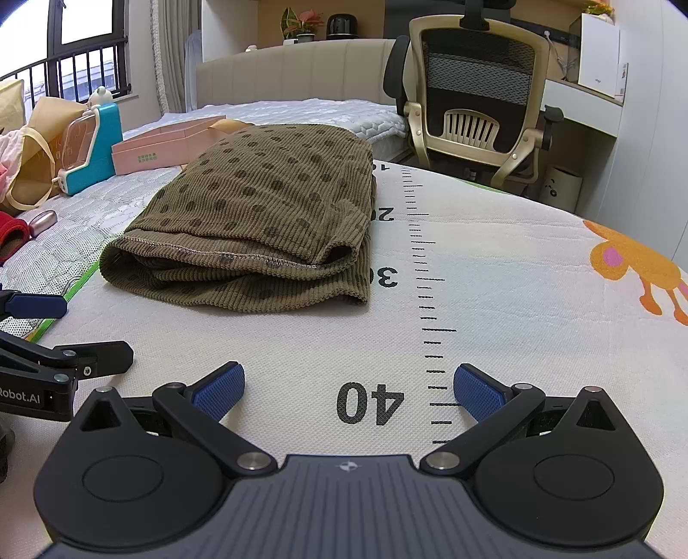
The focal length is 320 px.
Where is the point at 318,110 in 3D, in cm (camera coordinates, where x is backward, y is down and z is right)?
(-104.9, -68.2, -12.4)

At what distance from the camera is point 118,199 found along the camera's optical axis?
15.46 inches

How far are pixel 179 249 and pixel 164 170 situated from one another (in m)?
0.406

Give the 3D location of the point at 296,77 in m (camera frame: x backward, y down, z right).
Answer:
(-1.336, -1.094, -0.279)

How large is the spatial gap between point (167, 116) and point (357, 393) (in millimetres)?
1919

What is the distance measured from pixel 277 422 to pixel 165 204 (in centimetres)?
21.5

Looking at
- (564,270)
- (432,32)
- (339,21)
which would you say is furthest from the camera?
(339,21)

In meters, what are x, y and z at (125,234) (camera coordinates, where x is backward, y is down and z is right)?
(-0.212, -0.049, -0.186)

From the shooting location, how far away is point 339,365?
171 millimetres

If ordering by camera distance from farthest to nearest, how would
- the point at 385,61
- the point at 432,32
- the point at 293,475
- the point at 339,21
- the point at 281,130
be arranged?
the point at 339,21
the point at 385,61
the point at 432,32
the point at 281,130
the point at 293,475

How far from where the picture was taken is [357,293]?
0.198m

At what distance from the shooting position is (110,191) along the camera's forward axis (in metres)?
0.427

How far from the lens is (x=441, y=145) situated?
1.007m

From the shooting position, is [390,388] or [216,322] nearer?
[390,388]

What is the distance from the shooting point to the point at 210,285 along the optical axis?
0.211 m

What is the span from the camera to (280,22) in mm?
1486

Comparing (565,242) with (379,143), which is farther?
(379,143)

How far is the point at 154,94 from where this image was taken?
5.540 feet

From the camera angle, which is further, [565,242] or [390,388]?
[565,242]

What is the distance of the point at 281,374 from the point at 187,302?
9.3cm

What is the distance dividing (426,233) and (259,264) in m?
0.157

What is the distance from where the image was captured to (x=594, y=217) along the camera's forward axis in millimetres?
1198

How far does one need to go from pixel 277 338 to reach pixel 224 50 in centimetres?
223.4
